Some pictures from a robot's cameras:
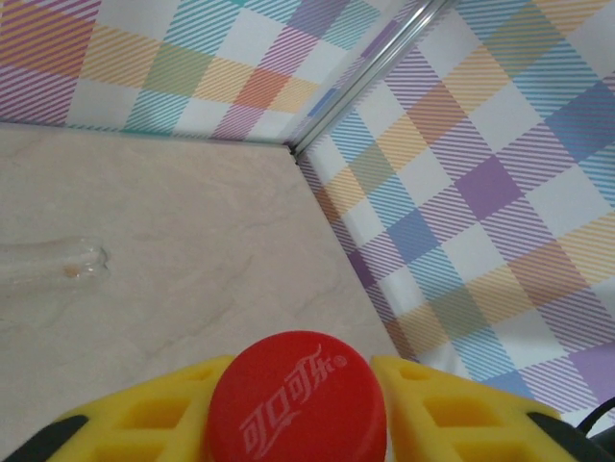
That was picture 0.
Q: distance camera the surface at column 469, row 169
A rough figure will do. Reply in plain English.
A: Around 70 cm.
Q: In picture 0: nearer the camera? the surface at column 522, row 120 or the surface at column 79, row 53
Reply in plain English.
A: Going with the surface at column 79, row 53.
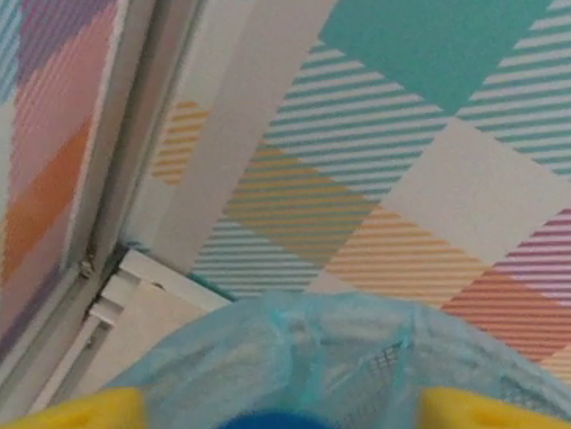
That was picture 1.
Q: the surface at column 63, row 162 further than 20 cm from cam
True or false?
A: True
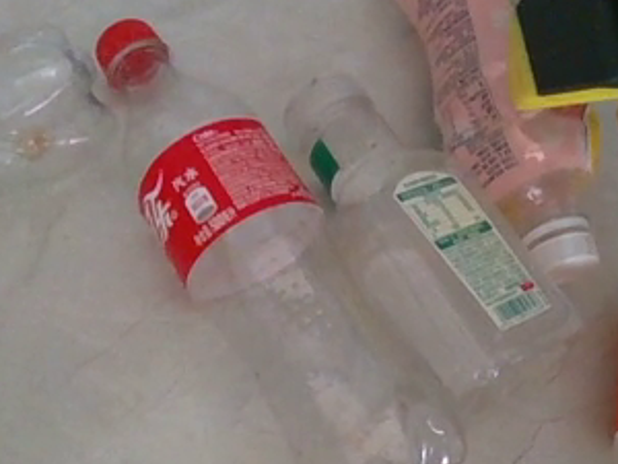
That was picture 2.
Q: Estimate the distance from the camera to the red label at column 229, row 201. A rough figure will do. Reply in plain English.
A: I'd estimate 31 cm.
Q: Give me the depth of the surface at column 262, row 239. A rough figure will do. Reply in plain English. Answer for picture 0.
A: Maybe 68 cm.
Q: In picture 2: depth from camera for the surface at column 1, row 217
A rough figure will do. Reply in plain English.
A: Roughly 36 cm.
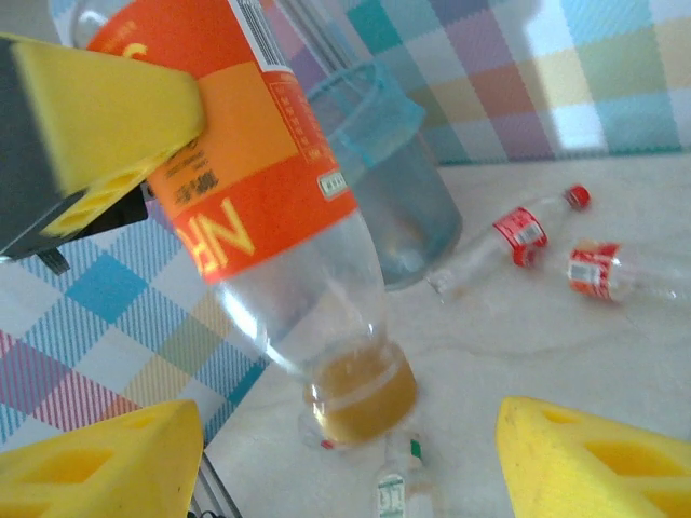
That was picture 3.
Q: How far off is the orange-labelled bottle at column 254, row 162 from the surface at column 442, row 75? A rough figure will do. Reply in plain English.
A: I'd say 70 cm.
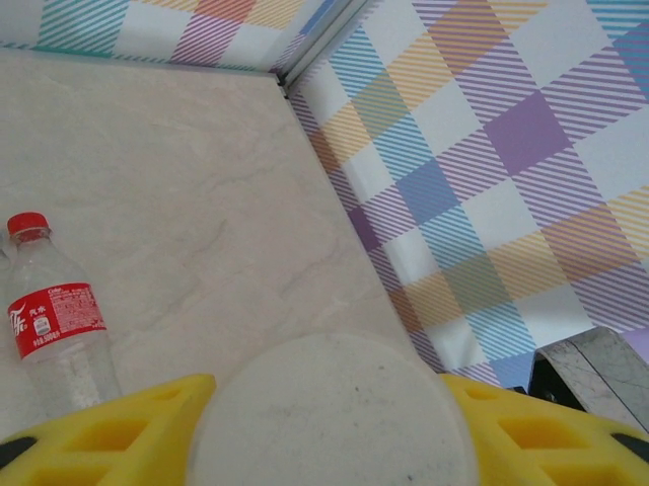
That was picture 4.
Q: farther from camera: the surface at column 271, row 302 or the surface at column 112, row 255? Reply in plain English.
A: The more distant is the surface at column 271, row 302.
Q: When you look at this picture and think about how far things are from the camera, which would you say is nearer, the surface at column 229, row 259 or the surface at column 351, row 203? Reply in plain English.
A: Going with the surface at column 229, row 259.
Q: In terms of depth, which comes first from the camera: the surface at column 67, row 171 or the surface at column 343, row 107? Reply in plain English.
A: The surface at column 67, row 171 sits closer.
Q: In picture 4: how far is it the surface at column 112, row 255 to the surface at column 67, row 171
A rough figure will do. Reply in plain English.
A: Just about 10 cm.
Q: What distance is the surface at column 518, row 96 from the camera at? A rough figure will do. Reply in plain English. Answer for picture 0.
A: It's roughly 64 cm from the lens.
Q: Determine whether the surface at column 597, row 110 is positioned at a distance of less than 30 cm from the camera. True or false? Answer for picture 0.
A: False
